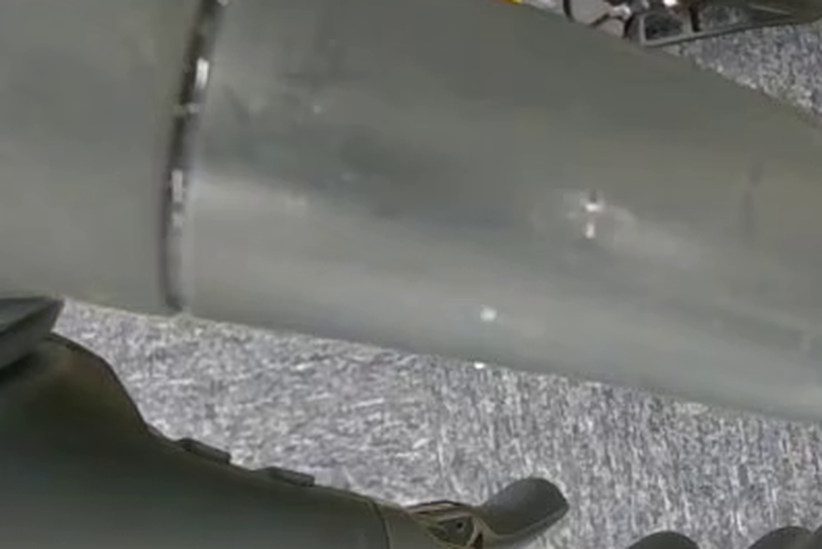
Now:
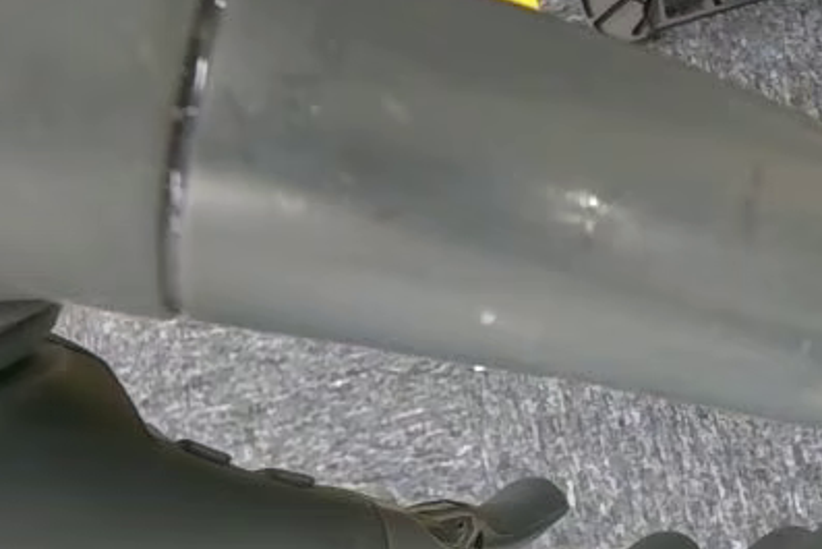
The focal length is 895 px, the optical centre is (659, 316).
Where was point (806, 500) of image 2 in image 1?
[747, 519]
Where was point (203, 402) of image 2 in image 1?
[166, 375]
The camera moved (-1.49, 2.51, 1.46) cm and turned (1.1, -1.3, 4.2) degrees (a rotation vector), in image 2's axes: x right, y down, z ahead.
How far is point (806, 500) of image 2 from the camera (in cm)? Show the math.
Same point in image 1: (747, 519)
Lens distortion: small
Without the rotation = (747, 519) rotated by (-1.1, 1.3, -4.2) degrees = (783, 530)
Shift in y = 530 - 500 = 30 px
Pixels from centre = 530 - 316 = 214 px
Depth = (focal length × move down - pixels from centre × move ahead) / shift = (895 × 2.51 - 214 × 1.46) / 30 = (2246.45 - 312.44) / 30 = 1934.01 / 30 = 64.5 cm
